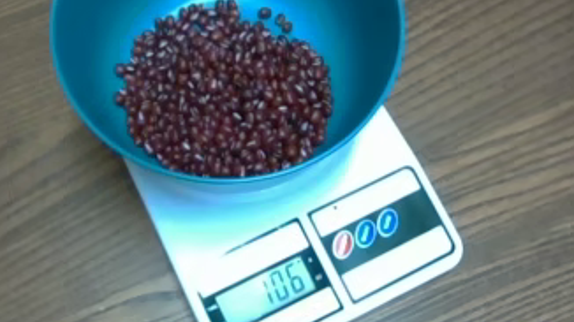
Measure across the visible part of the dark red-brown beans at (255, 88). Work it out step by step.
Real size ≈ 11.6 cm
Edge pixels: (122, 88), (330, 88)
Size in the image = 330 - 122 = 208 px
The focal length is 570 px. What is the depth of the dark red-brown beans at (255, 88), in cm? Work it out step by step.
Distance from the camera = focal length · real size / size in the image = 570 · 11.6 / 208 = 31.8 cm
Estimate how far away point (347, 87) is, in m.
0.317
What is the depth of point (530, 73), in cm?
37.5
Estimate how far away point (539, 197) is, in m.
0.347
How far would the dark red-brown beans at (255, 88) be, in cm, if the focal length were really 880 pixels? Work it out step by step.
Distance from the camera = focal length · real size / size in the image = 880 · 11.6 / 208 = 49.1 cm
